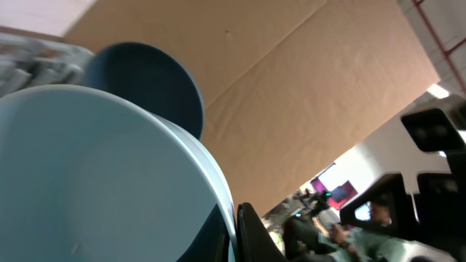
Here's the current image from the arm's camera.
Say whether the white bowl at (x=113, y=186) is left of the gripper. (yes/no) yes
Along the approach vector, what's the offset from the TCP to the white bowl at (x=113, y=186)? Still 1.3 in.
